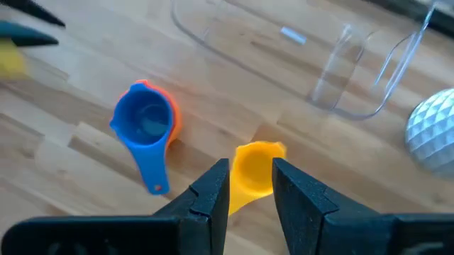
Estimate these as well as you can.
### What's the approach distance from the fingertips to the yellow measuring cup at 251,183?
roughly 0.19 m

### Relative to the claw's center line in the wrist camera, how far up or down is the yellow measuring cup at 251,183?
0.13 m down

